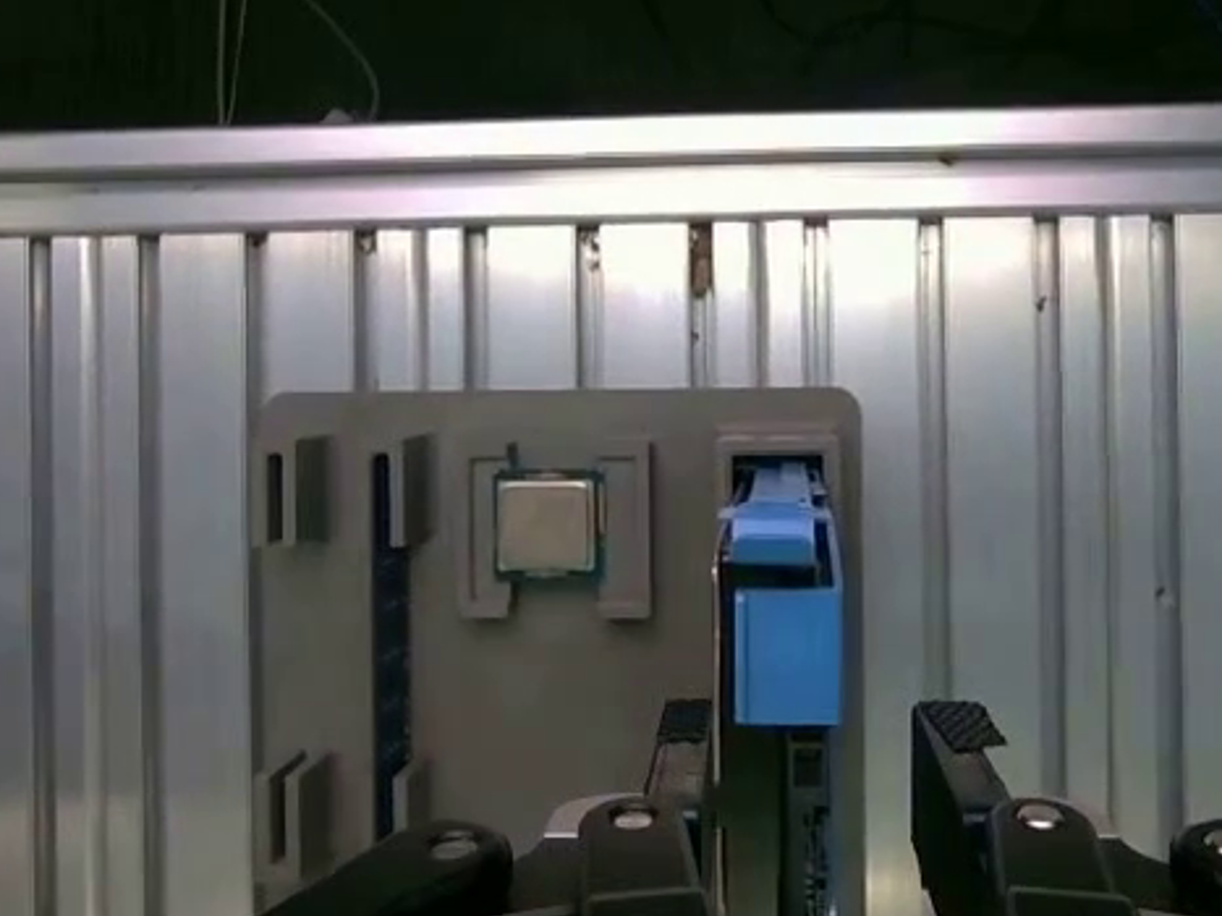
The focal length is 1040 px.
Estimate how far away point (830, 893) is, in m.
0.206
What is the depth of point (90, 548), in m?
0.368
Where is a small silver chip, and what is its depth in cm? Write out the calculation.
Pixel: (548, 514)
Endpoints: (498, 526), (595, 526)
Size in pixels = 595 - 498 = 97 px
Actual size: about 3.2 cm
Distance from the camera = focal length * actual size / size in pixels = 1040 * 3.2 / 97 = 34.3 cm
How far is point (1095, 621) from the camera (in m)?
0.356
